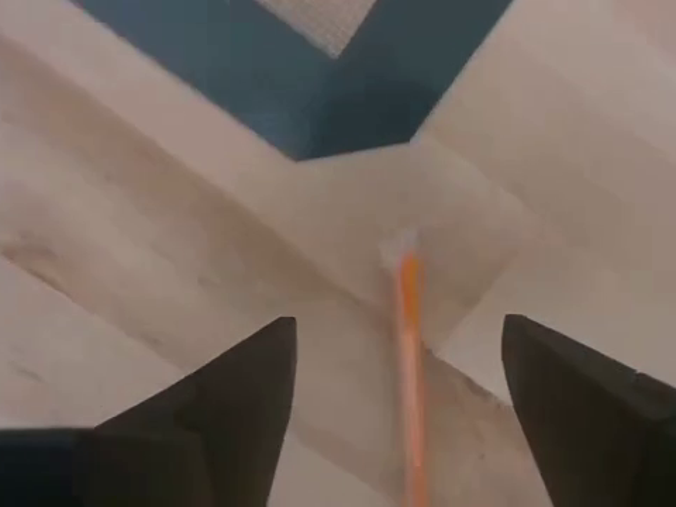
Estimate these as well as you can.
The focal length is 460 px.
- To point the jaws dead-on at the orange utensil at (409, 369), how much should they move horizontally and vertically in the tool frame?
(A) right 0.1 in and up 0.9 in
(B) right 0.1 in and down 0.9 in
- (B)
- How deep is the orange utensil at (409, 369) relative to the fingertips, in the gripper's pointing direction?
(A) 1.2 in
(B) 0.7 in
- (B)
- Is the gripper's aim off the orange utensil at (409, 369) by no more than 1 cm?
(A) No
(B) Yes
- (A)
